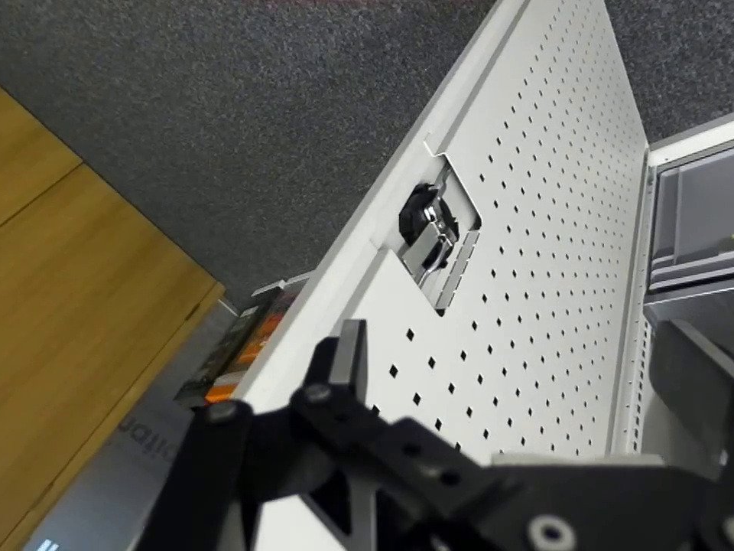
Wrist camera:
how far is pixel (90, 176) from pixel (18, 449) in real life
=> 4.0 ft or so.
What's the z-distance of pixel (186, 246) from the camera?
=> 9.0 ft from the camera.
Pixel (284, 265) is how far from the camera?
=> Maybe 8.2 ft.
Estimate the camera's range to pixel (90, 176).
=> It's 8.5 ft away.
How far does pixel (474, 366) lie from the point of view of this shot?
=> Somewhere near 1.7 ft.
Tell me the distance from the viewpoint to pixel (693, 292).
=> About 3.2 ft from the camera.
